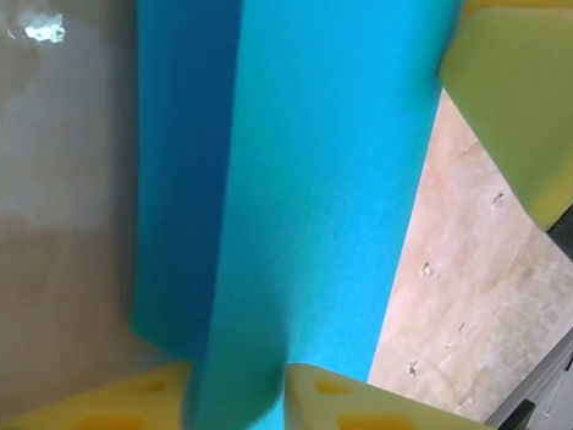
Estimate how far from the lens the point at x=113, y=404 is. Approximately 0.070 meters
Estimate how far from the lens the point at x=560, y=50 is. Approximately 0.084 meters
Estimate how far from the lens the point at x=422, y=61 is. Approximately 0.107 meters
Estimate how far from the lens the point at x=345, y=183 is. Approximately 0.097 meters
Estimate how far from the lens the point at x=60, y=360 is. Approximately 0.078 meters
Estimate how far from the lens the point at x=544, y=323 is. Approximately 0.422 meters
